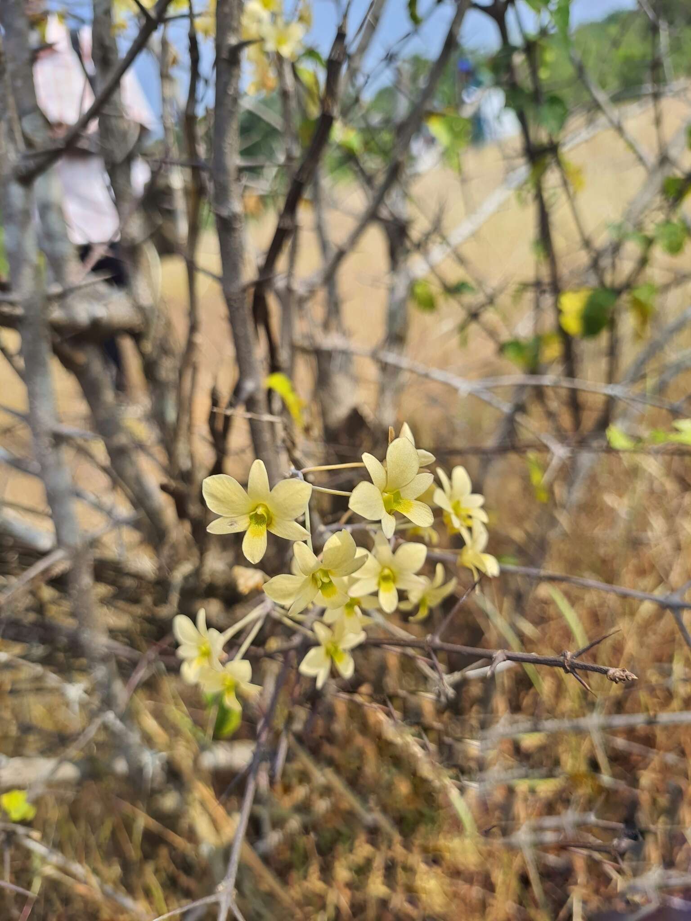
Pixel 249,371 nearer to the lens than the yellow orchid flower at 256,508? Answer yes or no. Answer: No.
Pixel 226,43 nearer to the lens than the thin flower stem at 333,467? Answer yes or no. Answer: No.
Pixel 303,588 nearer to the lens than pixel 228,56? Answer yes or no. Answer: Yes.
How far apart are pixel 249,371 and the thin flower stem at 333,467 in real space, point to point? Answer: 12.5cm.
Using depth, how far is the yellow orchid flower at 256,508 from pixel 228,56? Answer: 17.9cm.
